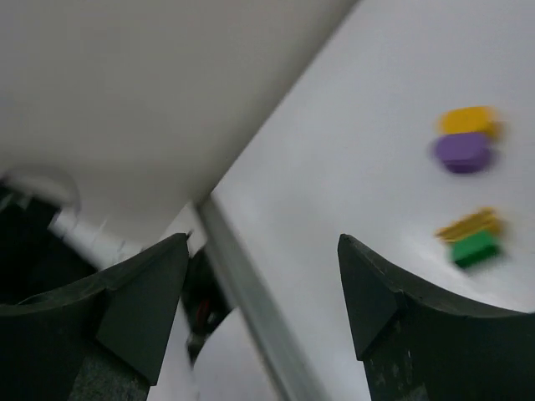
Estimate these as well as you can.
Prompt: If grasping right here misses the purple brick seen at (463, 154), should the retry be further to the right or left in the camera view?
Response: Right

Prompt: If the gripper shifted slightly right, as seen from its camera, would its distance to the green lego seen at (478, 246) become larger or smaller?
Response: Smaller

Prompt: Suppose two grippers wait at opposite side edges of the image. Which one, left or right, has the shorter reach to the purple brick seen at (463, 154)?
Response: Right

